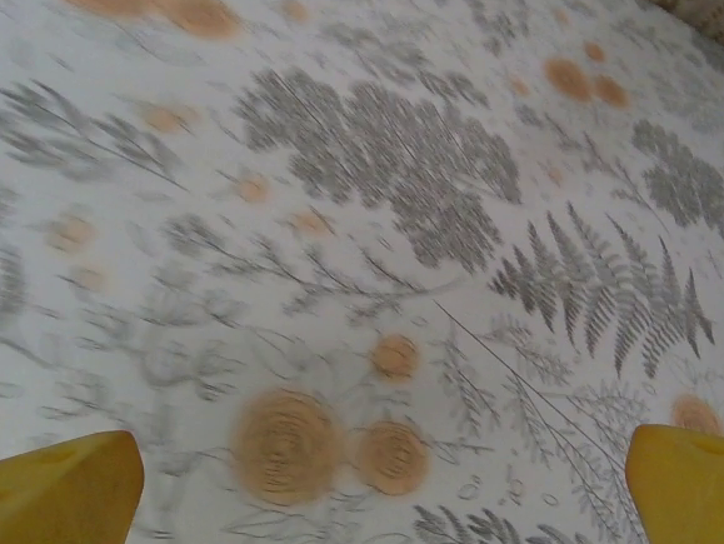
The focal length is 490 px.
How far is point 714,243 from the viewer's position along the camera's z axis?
12.68 inches

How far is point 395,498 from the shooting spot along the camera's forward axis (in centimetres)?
17.9

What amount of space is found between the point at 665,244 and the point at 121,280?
306 millimetres

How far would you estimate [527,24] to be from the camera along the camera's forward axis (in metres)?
0.34

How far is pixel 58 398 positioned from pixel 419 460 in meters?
0.13

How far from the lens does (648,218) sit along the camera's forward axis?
306 millimetres

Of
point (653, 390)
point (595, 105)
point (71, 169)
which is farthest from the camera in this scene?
point (595, 105)

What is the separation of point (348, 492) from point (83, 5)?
9.11 inches

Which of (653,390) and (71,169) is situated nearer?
(71,169)

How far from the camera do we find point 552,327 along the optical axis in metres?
0.24

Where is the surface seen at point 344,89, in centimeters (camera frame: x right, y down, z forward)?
(-0.9, -9.5, 25.3)

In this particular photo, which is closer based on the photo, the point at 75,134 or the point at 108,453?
the point at 108,453

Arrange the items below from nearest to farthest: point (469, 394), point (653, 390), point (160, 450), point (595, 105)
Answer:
1. point (160, 450)
2. point (469, 394)
3. point (653, 390)
4. point (595, 105)

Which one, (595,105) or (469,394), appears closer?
(469,394)

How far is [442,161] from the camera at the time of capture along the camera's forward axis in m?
0.26

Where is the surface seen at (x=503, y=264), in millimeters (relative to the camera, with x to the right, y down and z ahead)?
(71, -4, 244)

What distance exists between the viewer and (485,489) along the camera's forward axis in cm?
19.3

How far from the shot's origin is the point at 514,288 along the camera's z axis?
24.1 cm

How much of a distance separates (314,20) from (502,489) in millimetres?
250

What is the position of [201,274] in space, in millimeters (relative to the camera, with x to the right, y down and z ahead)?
(-60, 1, 187)

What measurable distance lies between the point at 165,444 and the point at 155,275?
0.195 feet

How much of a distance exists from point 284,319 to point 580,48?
319mm

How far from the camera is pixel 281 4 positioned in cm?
26.1
